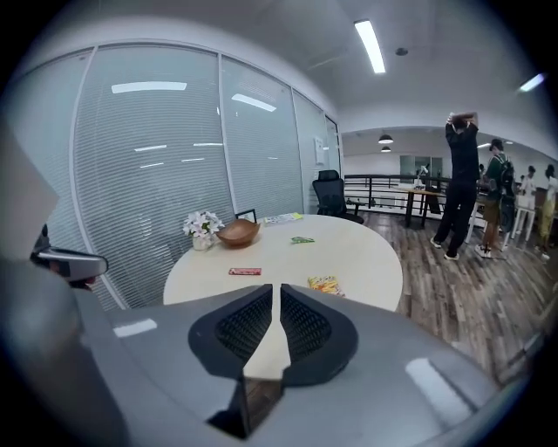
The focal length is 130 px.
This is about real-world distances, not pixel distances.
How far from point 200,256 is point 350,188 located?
3.650m

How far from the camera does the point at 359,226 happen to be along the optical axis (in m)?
0.662

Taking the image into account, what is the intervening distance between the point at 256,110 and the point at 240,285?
1487 millimetres

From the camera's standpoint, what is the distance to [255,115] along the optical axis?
107.7 cm

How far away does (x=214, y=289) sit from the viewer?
364mm

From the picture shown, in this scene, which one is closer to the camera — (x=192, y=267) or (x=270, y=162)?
(x=192, y=267)

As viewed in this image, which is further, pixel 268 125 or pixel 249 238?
pixel 268 125

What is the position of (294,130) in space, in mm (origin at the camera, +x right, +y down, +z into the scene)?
(210, -1192, 1518)

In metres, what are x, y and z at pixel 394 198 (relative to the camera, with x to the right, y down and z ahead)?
(2.712, -0.536, 2.461)

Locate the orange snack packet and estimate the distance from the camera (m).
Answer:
(324, 285), 0.307 m

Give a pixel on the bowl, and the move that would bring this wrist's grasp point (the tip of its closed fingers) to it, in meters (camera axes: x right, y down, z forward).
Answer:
(238, 231), offset (-0.225, 0.006, 0.643)

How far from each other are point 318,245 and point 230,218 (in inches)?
31.81

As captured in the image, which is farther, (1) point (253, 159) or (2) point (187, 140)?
(1) point (253, 159)

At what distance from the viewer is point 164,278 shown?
73.9 centimetres

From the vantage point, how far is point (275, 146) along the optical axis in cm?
133.1

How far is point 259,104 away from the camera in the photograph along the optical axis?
1085 millimetres

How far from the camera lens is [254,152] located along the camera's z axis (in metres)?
1.147

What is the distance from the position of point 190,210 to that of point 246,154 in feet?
2.206

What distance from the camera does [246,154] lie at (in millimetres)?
1092
